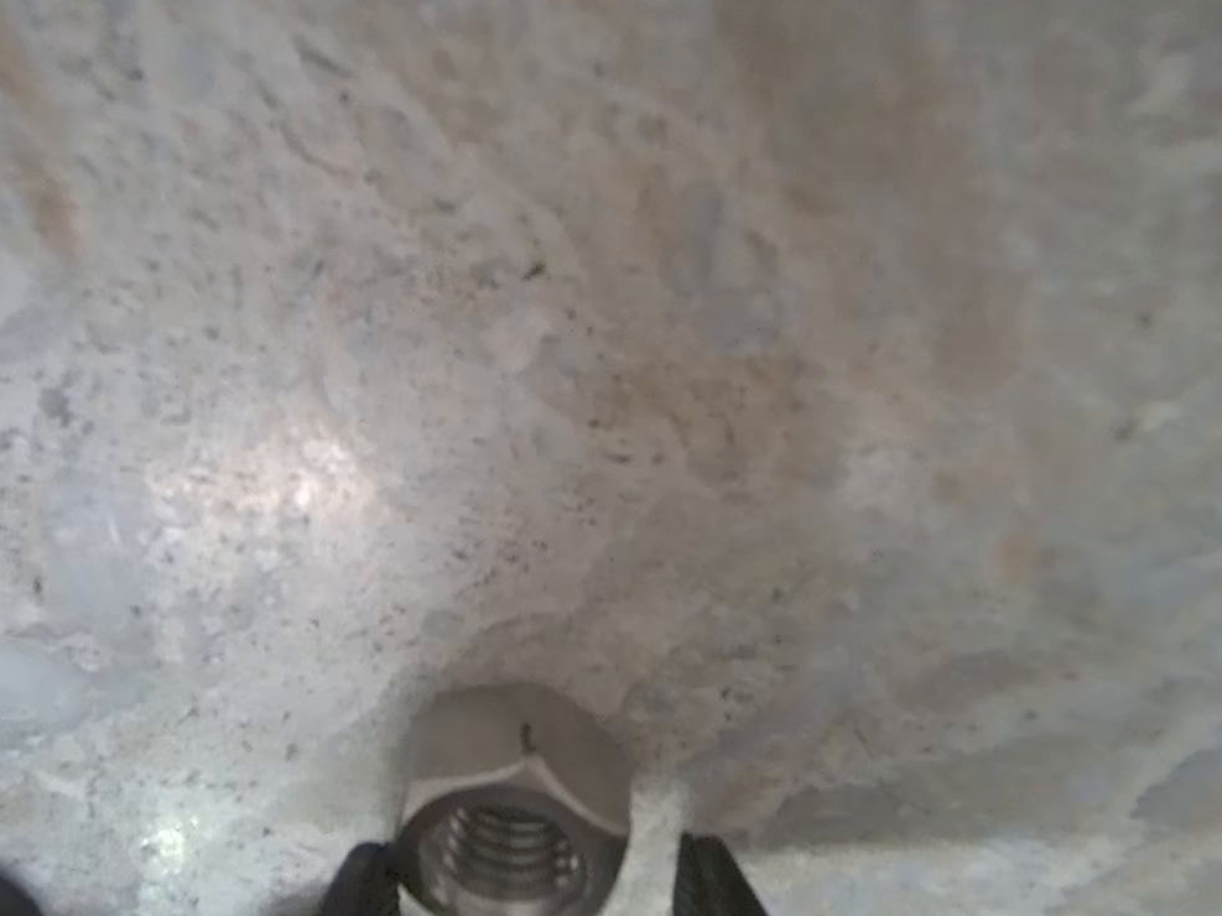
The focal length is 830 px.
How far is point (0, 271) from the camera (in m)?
0.076
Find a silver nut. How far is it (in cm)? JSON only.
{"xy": [521, 776], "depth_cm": 8.5}
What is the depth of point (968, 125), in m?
0.064
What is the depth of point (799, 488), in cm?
7.9
